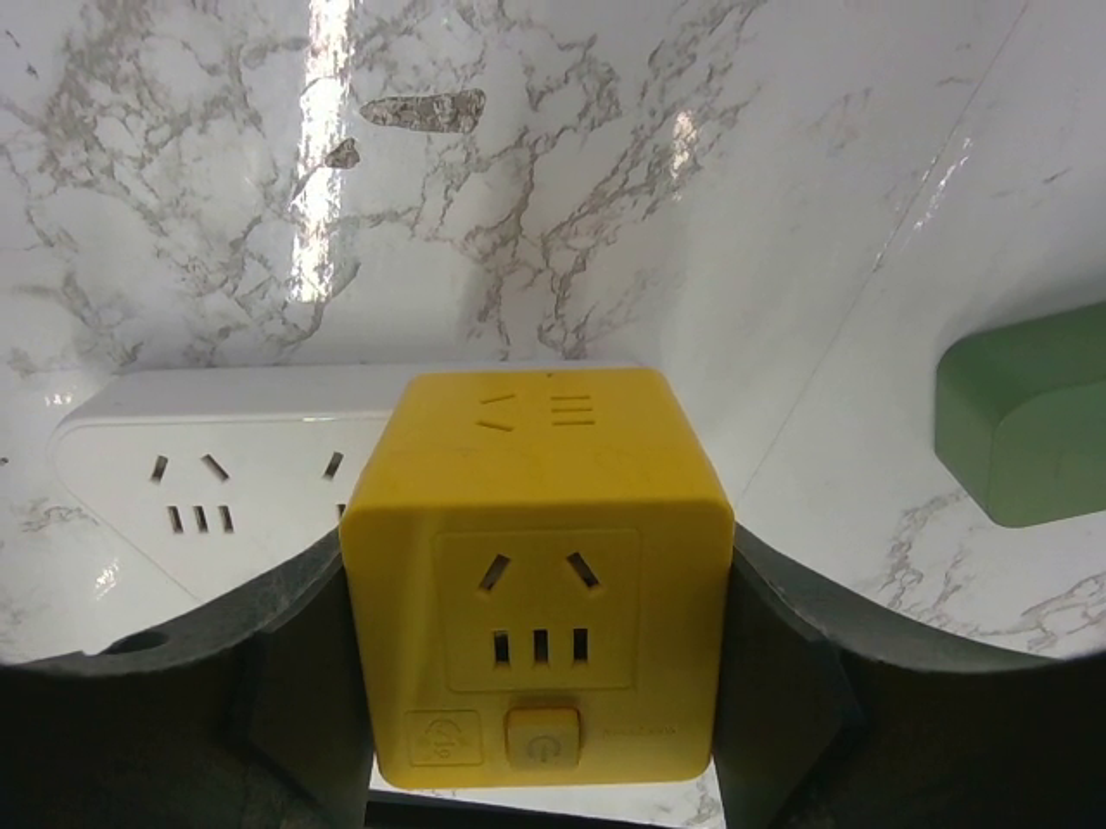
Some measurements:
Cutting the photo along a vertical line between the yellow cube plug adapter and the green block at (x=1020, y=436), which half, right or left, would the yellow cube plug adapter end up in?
Left.
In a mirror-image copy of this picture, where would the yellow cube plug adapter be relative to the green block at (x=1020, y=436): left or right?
Right.
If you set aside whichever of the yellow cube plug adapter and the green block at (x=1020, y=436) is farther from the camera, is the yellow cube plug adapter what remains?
Yes.
